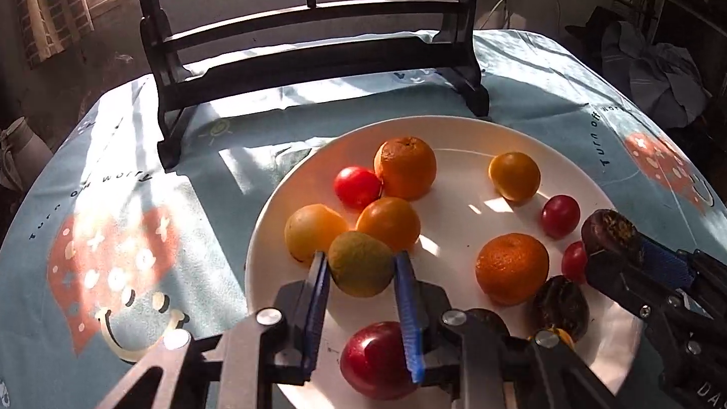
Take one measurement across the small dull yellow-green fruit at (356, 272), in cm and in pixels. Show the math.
True size ~ 2.4 cm
Opposite edges: (346, 293), (373, 238)
Size in the image = sqrt((373 - 346)**2 + (293 - 238)**2) = 61 px
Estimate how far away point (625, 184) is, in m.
0.22
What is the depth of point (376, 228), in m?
0.18
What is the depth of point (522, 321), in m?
0.15
